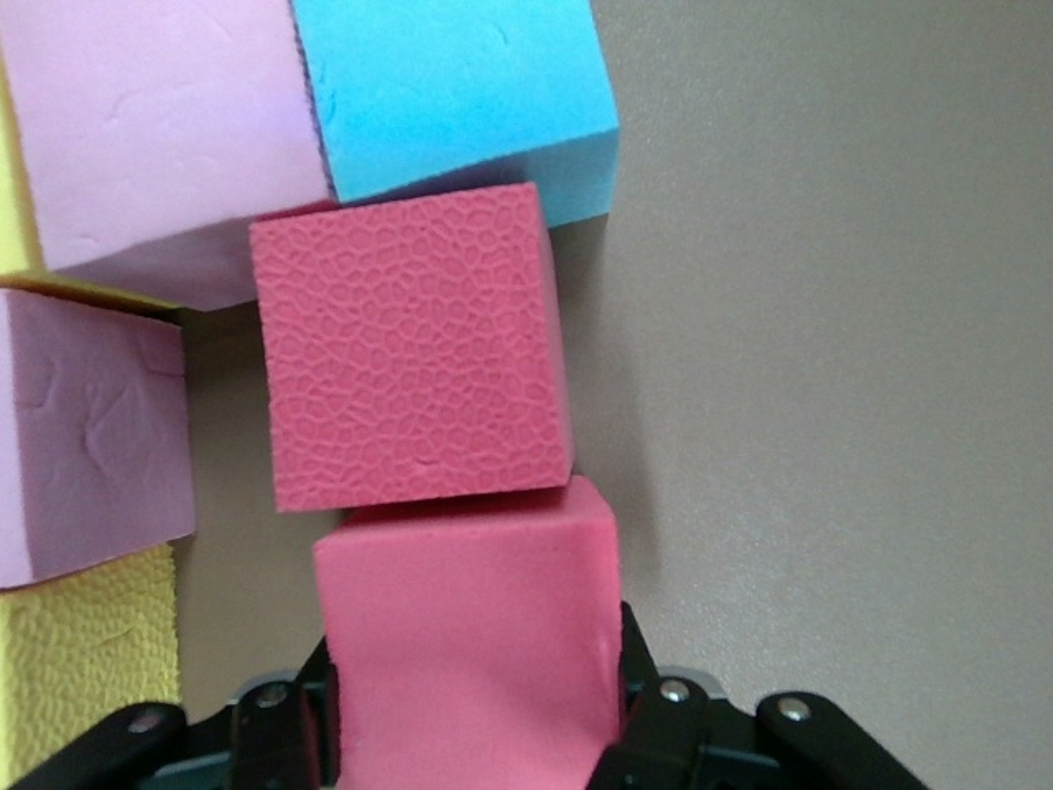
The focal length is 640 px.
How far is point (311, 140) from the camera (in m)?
0.132
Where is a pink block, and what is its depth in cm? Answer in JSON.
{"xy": [415, 349], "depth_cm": 12.7}
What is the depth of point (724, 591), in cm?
18.1
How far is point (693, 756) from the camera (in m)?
0.095
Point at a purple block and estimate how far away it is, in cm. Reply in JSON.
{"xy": [96, 489], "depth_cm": 15.2}
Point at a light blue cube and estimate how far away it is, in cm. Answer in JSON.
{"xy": [445, 94], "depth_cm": 13.0}
